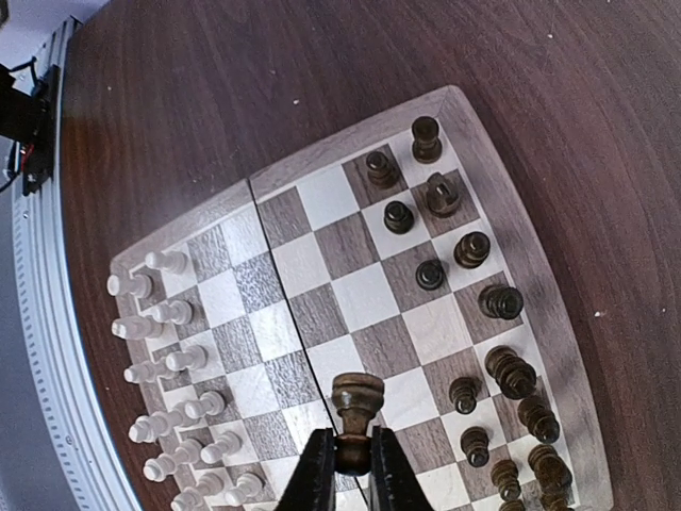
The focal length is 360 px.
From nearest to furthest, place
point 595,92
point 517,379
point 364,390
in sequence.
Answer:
1. point 364,390
2. point 517,379
3. point 595,92

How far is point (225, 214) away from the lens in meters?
0.223

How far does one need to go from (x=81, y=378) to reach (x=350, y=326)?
0.960ft

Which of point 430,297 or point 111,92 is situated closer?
point 430,297

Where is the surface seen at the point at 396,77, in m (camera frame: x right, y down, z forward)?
(0.035, -0.124, 0.232)

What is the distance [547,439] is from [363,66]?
0.256 m

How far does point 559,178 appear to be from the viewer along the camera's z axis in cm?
19.8

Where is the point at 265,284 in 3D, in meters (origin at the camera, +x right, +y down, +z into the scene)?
(-0.048, 0.019, 0.211)

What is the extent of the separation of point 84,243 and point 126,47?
23.2 cm

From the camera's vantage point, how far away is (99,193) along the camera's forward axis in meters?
0.295

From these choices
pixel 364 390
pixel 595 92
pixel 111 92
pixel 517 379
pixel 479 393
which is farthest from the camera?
pixel 111 92

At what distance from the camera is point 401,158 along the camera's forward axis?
0.654 feet

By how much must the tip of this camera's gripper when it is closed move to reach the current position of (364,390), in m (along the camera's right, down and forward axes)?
(0.003, -0.018, -0.001)

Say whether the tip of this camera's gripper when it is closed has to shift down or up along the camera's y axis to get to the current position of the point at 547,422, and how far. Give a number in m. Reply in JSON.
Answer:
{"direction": "down", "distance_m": 0.021}

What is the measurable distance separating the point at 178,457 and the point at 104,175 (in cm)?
26.7

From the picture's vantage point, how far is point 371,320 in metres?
0.193

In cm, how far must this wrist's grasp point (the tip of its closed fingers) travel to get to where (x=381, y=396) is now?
1.7

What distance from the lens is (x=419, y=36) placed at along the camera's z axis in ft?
0.760

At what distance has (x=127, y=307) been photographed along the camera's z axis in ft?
0.787

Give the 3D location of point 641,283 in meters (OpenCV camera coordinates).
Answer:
(0.189, 0.020, 0.177)

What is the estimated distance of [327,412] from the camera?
0.633 feet

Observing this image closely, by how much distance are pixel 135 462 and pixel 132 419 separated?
0.045 metres

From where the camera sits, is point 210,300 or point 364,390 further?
point 210,300

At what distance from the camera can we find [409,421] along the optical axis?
18.2cm

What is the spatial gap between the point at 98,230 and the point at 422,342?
30.5 cm

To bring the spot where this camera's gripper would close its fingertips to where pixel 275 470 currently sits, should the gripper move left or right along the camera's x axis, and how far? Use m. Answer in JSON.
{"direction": "left", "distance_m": 0.046}

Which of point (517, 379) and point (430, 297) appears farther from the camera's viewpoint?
point (430, 297)
